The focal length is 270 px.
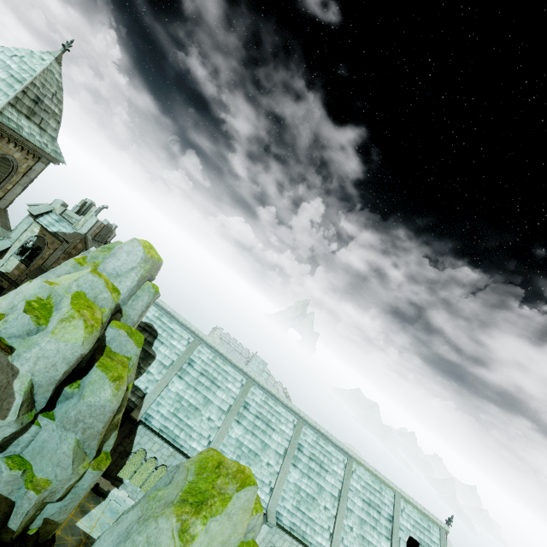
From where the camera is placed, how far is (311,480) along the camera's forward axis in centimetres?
2280

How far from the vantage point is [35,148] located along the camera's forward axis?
17297 mm

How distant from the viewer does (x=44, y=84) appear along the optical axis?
1667cm

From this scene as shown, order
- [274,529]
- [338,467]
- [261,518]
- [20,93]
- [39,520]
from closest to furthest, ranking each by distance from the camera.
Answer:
[39,520] → [261,518] → [20,93] → [274,529] → [338,467]

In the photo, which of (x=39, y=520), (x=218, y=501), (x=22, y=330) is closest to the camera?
(x=22, y=330)

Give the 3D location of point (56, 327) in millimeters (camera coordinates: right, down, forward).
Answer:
(-7879, 1974, 9945)

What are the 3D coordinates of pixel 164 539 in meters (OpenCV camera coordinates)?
(-3.73, 9.10, 9.35)

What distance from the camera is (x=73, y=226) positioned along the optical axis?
1110 inches

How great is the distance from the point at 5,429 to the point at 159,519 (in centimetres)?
616

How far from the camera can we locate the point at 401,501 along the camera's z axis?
25766 millimetres

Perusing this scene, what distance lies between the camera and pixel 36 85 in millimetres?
16156

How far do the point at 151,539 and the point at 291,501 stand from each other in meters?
15.6

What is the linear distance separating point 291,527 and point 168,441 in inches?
439

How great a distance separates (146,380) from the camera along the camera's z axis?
20.8 m

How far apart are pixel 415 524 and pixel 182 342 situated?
89.2 feet

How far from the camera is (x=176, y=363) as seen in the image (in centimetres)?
2228

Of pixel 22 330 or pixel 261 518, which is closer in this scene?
pixel 22 330

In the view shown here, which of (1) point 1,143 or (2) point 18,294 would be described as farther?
(1) point 1,143

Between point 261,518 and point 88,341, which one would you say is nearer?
point 88,341

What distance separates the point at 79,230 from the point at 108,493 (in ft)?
77.2

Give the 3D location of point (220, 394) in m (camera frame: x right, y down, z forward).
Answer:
(-4.46, 10.11, 22.86)

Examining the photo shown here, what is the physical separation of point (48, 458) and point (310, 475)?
19.8 meters

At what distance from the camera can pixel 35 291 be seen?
1106 centimetres
